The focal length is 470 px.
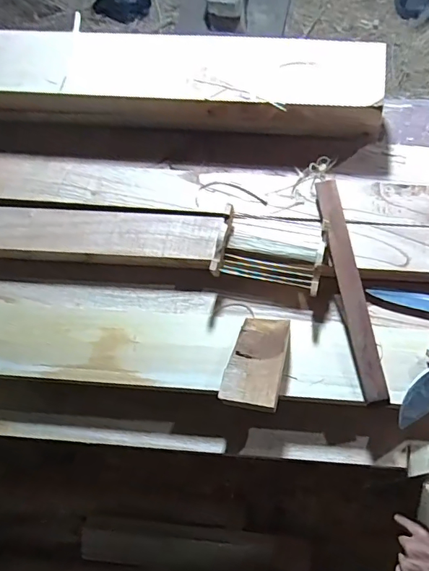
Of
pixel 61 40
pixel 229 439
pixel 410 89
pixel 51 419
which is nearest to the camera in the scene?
pixel 229 439

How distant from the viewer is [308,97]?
0.67 m

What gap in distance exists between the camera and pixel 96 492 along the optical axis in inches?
33.51

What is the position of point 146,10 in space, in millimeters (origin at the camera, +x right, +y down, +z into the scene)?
(-239, -1026, 1914)

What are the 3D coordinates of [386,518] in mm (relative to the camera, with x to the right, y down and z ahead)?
(320, 436, 801)

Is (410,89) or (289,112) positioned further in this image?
(410,89)

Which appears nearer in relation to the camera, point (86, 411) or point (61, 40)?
point (86, 411)

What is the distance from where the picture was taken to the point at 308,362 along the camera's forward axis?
61.1 centimetres

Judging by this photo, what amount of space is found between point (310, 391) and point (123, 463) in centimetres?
45.0

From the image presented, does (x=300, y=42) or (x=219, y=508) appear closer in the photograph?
(x=300, y=42)

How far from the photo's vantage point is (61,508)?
84.3 cm

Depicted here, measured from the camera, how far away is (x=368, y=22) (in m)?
1.75

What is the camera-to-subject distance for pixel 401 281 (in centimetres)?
62.9

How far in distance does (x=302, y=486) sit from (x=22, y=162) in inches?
28.72

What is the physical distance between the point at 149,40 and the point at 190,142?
154 mm

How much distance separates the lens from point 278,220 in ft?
2.20

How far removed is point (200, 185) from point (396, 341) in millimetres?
364

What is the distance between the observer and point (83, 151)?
0.83 meters

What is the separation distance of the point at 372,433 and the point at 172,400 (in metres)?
0.28

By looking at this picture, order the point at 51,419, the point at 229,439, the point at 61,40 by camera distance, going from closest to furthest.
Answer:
the point at 229,439 < the point at 51,419 < the point at 61,40

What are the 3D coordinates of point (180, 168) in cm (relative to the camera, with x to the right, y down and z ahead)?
(-4.7, -17.2, 73.3)

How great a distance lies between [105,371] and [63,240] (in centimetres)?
20.8

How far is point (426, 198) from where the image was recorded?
0.66 meters
